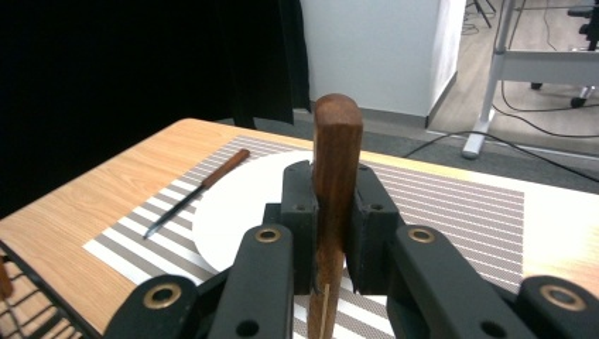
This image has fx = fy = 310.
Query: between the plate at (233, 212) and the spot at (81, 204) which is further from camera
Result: The spot at (81, 204).
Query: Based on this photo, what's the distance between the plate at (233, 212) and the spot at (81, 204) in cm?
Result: 27 cm.
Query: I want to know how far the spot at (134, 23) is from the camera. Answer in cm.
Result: 115 cm.
